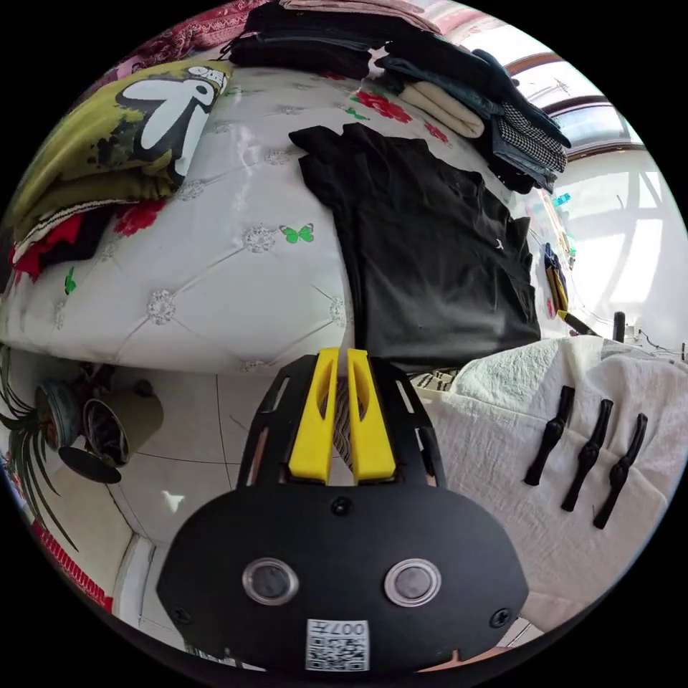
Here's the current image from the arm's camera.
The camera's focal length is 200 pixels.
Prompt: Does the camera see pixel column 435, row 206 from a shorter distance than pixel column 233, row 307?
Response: No.

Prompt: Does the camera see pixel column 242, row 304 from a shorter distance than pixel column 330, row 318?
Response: Yes.

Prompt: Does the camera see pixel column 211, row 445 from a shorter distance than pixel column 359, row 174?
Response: No.

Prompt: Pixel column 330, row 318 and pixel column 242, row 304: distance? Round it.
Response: 9 centimeters.

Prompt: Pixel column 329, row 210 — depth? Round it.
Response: 21 centimeters.

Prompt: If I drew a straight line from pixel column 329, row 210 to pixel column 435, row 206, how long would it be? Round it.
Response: 19 centimeters.

